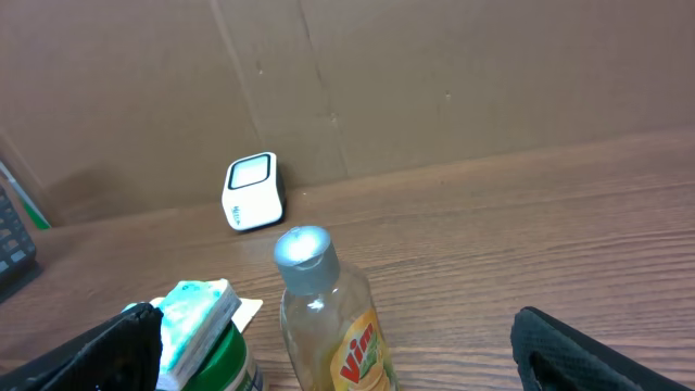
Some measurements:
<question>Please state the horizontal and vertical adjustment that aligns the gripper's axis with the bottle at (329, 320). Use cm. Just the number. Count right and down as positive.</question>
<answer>(-0.8, 6.6)</answer>
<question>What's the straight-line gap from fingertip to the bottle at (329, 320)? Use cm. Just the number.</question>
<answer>9.6</answer>
